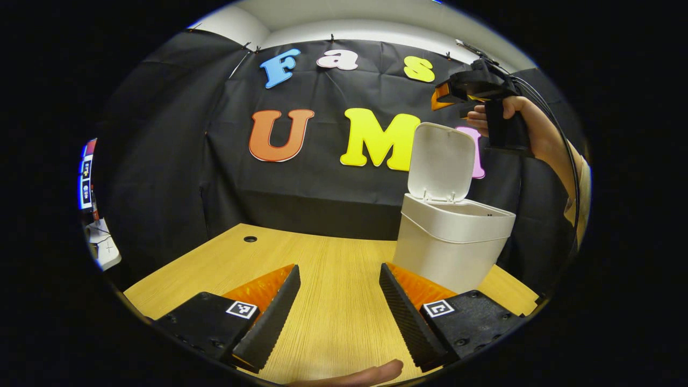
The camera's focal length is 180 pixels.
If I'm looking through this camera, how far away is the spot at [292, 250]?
It's about 51.0cm away.
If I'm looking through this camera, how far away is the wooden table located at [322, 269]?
It's about 43.0cm away.
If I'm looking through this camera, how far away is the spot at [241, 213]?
It's about 65.3cm away.
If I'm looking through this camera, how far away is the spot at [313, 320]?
It's about 24.5cm away.
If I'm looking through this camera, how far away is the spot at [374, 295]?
It's about 33.4cm away.
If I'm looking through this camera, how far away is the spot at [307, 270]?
It's about 41.4cm away.
